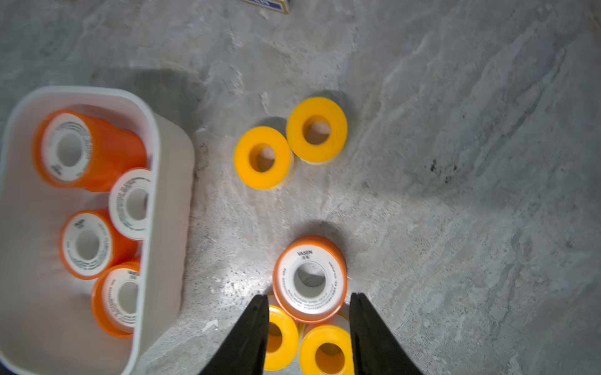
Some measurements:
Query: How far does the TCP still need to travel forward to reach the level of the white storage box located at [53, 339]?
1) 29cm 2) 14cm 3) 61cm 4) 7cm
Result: 4
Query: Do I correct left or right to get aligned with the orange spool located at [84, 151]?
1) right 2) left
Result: 2
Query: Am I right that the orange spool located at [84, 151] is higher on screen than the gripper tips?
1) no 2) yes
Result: 2
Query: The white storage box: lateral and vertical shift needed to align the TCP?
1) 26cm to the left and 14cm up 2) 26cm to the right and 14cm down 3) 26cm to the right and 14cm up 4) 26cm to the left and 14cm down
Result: 4
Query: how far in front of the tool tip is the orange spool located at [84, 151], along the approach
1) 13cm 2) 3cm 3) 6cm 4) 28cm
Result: 1
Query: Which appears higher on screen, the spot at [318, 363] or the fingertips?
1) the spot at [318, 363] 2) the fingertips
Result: 2
